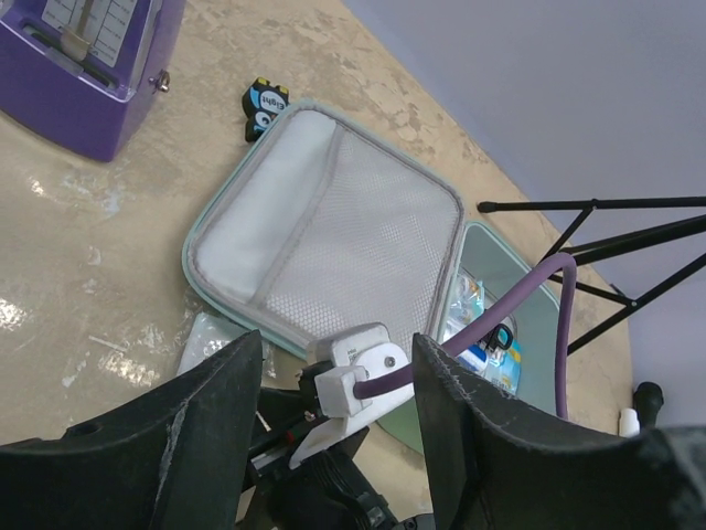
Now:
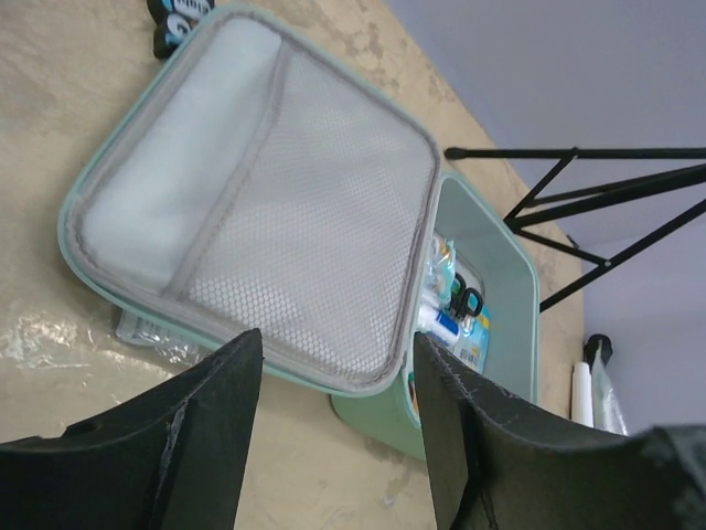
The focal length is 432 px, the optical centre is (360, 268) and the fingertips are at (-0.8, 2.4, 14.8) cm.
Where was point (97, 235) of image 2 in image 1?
[206, 261]
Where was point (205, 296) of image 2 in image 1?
[277, 307]
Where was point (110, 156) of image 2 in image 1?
[216, 208]
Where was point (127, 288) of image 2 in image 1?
[225, 298]
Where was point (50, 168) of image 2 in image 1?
[175, 218]
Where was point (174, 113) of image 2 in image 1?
[258, 178]
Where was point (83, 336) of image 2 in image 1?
[192, 334]
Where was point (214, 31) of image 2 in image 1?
[287, 121]
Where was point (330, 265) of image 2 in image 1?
[370, 290]
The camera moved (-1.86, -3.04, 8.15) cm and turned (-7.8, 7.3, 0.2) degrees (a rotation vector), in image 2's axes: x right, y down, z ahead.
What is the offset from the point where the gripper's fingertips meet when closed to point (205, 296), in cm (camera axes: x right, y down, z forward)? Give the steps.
In image 1: (277, 307)
Lens distortion: small
With the camera's turn undone = (277, 307) rotated by (7.8, -7.3, -0.2) degrees = (218, 249)
Shift in y = 249 - 296 = -47 px
Pixels from centre = 249 - 268 = -19 px
Depth = (focal length * move down - pixels from centre * move ahead) / shift = (432 * (-3.04) - (-19) * 8.15) / (-47) = (-1313.28 - (-154.85)) / (-47) = -1158.43 / (-47) = 24.6 cm
Right of the camera = (x - centre x) * depth / focal length = (205 - 360) * 24.6 / 432 = -8.8 cm
Down from the camera = (y - centre y) * depth / focal length = (296 - 268) * 24.6 / 432 = 1.6 cm
Offset = (right, down, depth) - fingertips = (-8.8, 1.6, 24.6) - (-0.8, 2.4, 14.8) = (-8.0, -0.8, 9.8) cm
Would the fingertips close on that exact spot? no
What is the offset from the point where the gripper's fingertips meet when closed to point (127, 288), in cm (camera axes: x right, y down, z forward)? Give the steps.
In image 1: (225, 298)
Lens distortion: small
With the camera's turn undone = (225, 298) rotated by (7.8, -7.3, -0.2) degrees = (162, 240)
Shift in y = 240 - 288 = -48 px
Pixels from centre = 240 - 268 = -28 px
Depth = (focal length * move down - pixels from centre * move ahead) / shift = (432 * (-3.04) - (-28) * 8.15) / (-48) = (-1313.28 - (-228.2)) / (-48) = -1085.08 / (-48) = 22.6 cm
Right of the camera ≈ -12.4 cm
Down from the camera ≈ 1.1 cm
Offset = (right, down, depth) - fingertips = (-12.4, 1.1, 22.6) - (-0.8, 2.4, 14.8) = (-11.6, -1.3, 7.8) cm
Would the fingertips close on that exact spot? no
